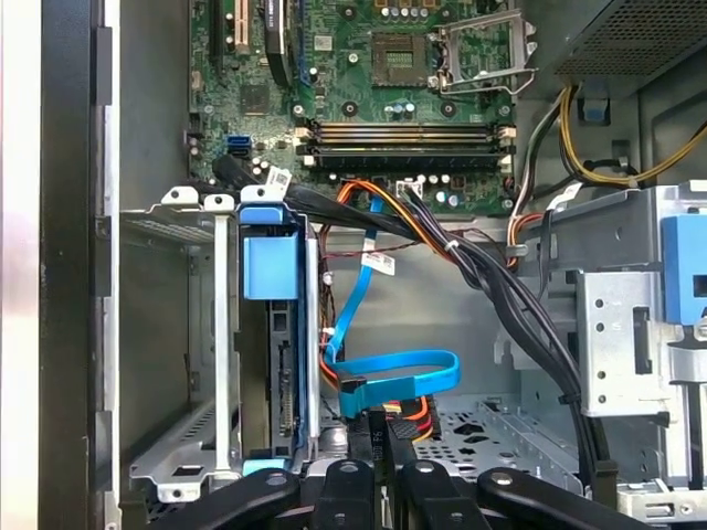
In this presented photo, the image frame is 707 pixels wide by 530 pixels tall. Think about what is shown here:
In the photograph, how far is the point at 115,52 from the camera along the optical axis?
0.174 meters

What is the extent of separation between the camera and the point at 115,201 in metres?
0.173

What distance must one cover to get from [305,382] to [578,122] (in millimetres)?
303

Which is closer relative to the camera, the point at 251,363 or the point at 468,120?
the point at 251,363

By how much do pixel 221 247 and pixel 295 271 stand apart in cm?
3.3

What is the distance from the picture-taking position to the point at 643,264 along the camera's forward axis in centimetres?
19.5

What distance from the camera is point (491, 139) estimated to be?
1.063 ft

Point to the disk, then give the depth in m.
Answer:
(285,377), 0.188 m

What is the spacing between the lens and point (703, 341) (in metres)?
0.183

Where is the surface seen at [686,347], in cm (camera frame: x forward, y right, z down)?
(18.3, 14.1, 3.2)

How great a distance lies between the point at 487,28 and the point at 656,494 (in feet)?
1.040

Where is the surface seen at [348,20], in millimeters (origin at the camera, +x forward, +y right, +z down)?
(331, -2, -192)

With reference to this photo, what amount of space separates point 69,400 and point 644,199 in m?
0.253

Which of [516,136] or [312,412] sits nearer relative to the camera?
[312,412]

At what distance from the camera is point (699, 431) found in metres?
0.185

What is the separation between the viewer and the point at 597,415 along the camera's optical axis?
0.181 meters

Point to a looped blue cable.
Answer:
(398, 377)

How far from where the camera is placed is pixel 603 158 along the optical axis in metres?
0.346

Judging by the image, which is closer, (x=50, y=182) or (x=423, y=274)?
(x=50, y=182)
